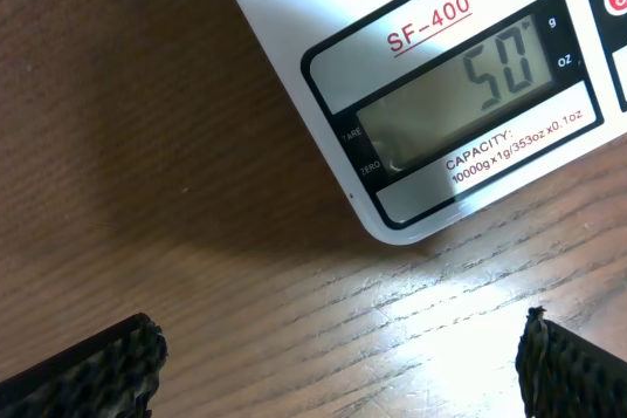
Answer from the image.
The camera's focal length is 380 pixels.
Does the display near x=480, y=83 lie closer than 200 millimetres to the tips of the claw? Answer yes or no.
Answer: Yes.
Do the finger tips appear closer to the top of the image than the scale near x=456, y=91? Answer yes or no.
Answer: No.
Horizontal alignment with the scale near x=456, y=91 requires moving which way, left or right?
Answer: Right.
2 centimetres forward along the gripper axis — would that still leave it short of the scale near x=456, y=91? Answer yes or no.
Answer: Yes.
